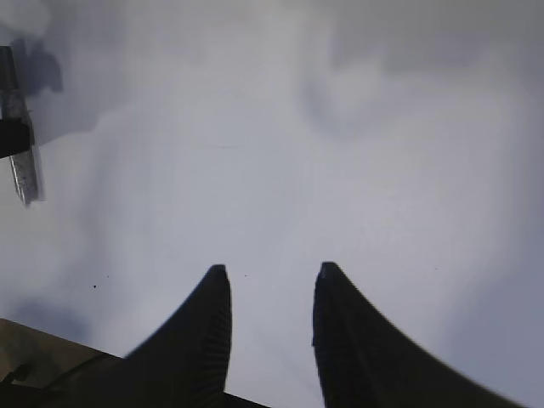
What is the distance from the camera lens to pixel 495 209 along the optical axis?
0.805 ft

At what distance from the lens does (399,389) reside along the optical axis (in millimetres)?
63

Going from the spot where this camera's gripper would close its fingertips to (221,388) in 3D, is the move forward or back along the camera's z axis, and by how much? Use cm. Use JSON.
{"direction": "back", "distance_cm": 1.8}

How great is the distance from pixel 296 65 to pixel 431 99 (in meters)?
0.083

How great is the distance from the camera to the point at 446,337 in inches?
10.89

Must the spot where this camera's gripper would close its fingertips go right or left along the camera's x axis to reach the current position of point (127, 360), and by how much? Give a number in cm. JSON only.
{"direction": "left", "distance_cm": 2.4}

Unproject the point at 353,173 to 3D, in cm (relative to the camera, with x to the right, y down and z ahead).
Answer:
(5.1, -0.9, 26.7)

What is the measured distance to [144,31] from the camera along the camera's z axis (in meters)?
0.289

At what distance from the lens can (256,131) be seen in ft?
0.922

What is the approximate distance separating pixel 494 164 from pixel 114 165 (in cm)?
26.6

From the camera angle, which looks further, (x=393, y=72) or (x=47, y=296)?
(x=47, y=296)

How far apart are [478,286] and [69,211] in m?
0.319

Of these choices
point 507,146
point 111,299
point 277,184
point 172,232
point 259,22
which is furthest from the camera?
point 111,299

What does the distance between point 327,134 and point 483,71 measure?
3.64 inches

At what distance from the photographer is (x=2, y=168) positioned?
37.2 centimetres

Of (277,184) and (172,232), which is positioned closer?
(277,184)

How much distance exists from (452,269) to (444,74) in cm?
11.9

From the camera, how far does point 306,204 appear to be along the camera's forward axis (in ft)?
0.931

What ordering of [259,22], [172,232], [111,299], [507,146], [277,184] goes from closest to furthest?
[507,146], [259,22], [277,184], [172,232], [111,299]

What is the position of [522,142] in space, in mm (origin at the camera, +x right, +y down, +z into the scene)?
(137, -25, 231)

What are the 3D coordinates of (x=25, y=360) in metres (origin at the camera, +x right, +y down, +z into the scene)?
(-0.818, 0.572, 1.387)

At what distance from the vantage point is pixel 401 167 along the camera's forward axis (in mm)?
256

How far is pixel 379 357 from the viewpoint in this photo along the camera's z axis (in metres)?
0.073

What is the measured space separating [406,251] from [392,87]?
0.104 metres

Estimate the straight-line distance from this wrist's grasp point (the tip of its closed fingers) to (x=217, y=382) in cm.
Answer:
3.4

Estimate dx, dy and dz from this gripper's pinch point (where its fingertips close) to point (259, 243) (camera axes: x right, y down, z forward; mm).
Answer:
(-9, 15, 183)

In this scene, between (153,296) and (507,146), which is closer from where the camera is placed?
(507,146)
